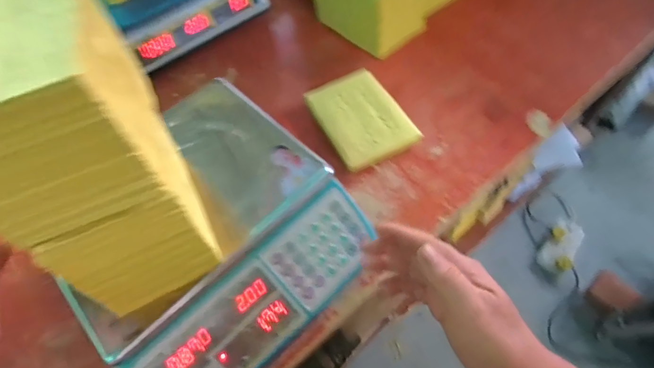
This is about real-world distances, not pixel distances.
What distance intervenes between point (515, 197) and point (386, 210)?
648 mm

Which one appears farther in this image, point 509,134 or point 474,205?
point 474,205

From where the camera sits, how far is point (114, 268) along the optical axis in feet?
1.079

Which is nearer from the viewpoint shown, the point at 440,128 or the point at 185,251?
the point at 185,251

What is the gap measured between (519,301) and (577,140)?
2.183 feet

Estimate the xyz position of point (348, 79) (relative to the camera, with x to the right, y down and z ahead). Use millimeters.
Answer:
(35, -169, 614)

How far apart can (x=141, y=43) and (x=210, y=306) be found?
1.557 ft

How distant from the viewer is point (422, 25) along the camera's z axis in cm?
68.9

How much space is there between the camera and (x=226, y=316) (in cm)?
40.5

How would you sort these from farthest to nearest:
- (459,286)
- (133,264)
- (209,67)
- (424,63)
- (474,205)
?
(474,205)
(209,67)
(424,63)
(133,264)
(459,286)

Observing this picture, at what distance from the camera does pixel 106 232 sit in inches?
12.17

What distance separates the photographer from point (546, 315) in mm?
1277

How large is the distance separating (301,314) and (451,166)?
0.983ft

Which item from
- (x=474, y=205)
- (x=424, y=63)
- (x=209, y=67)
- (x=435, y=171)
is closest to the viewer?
(x=435, y=171)

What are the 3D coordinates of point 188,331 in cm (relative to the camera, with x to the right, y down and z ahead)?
(-14.3, 15.2, 39.2)

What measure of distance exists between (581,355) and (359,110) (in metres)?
1.198

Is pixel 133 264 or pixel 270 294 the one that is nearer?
pixel 133 264

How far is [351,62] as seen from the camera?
2.166 feet

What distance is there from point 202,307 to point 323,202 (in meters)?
0.173

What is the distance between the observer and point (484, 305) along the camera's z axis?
0.924ft

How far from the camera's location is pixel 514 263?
4.441 feet

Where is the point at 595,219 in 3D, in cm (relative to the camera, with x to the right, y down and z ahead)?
(93.2, 12.2, 131.7)

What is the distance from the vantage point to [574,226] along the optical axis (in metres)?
1.342
